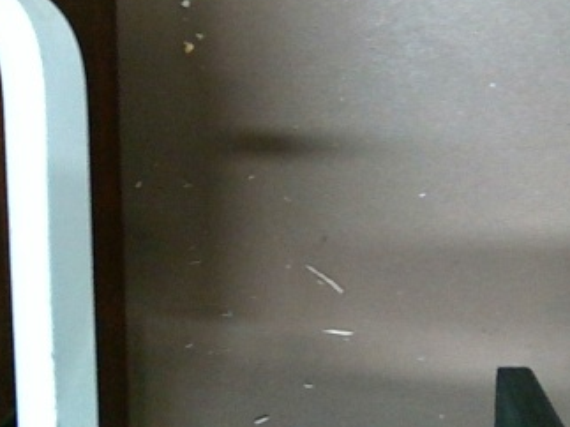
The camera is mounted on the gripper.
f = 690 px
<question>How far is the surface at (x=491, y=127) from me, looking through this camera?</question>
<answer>About 0.237 meters.</answer>
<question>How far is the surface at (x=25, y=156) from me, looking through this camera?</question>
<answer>About 0.110 meters.</answer>
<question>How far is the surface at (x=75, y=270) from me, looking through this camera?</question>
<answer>About 0.118 meters.</answer>
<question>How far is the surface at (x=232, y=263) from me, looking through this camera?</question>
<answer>About 0.278 meters.</answer>
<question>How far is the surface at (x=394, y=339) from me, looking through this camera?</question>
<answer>About 0.263 meters.</answer>
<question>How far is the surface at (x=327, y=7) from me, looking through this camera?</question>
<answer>About 0.248 meters.</answer>
